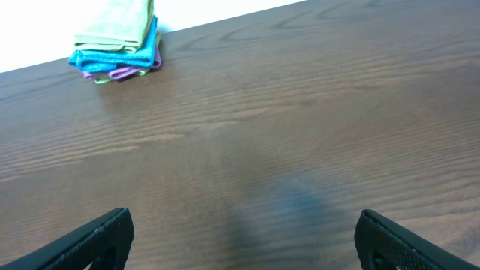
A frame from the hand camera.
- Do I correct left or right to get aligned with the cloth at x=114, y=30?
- Left.
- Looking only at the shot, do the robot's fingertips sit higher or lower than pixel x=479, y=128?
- Lower.
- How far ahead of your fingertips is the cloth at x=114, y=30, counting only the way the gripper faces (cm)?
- ~34.5cm.
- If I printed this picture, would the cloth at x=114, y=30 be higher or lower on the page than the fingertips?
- Higher.
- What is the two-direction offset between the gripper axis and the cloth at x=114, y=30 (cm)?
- Left: 20.2cm, then up: 5.3cm.
